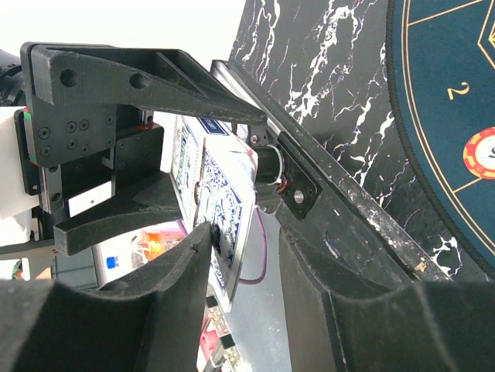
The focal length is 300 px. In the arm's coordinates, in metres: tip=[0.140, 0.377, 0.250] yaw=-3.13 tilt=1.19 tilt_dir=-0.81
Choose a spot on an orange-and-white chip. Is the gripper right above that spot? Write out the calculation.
Orange-and-white chip: pixel (478, 154)
Going straight down, the gripper lands at: (244, 229)
Error right in the picture ≈ 0.008 m
Error up in the picture ≈ 0.037 m
Picture right, in the arm's axes = (cos(yaw), sin(yaw)) = (cos(-3.13), sin(-3.13)) = (-1.000, -0.012)
Picture up, in the arm's axes = (-sin(yaw), cos(yaw)) = (0.012, -1.000)
Move = error right * picture right + error up * picture up = 0.008 * (-1.000, -0.012) + 0.037 * (0.012, -1.000) = (-0.008, -0.037) m
Target = tip + move = (0.140, 0.377) + (-0.008, -0.037) = (0.132, 0.340) m
Distance to move = sqrt((-0.008)^2 + (-0.037)^2) = 0.038 m
Lined up (within 0.02 m)? 0.038 >= 0.02, so no
